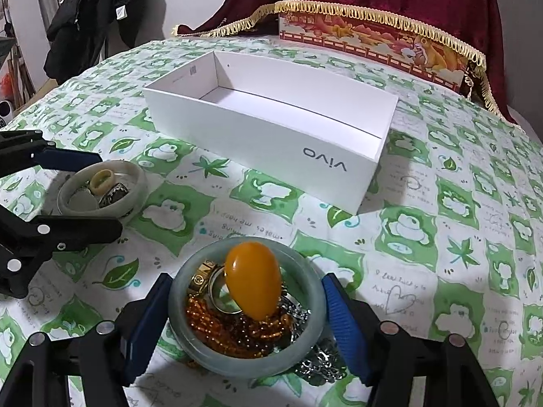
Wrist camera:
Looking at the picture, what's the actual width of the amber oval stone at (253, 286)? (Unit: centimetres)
2.2 centimetres
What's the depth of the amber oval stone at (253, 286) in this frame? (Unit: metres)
0.094 metres
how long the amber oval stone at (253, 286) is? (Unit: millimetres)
32 millimetres
